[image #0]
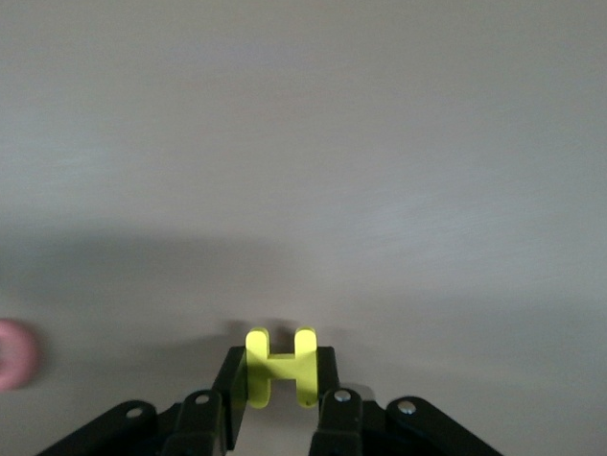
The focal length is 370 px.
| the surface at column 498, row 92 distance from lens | 19.4 cm |
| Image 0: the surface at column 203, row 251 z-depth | 18.0 cm |
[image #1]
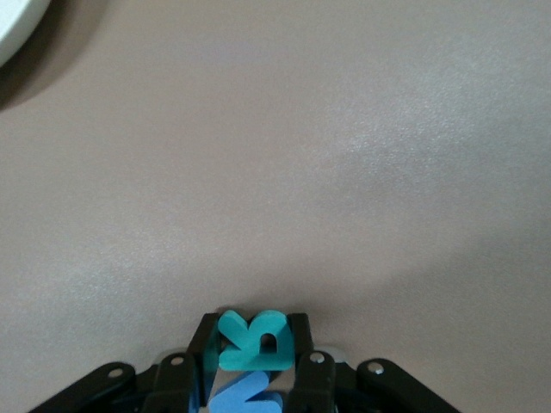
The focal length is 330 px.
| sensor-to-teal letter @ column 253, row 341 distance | 15.2 cm |
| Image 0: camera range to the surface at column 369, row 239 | 18.6 cm |
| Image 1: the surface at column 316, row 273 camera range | 15.9 cm |
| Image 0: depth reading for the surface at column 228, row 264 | 18.0 cm |
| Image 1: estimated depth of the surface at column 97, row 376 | 10.5 cm |
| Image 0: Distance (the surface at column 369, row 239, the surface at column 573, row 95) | 13.7 cm |
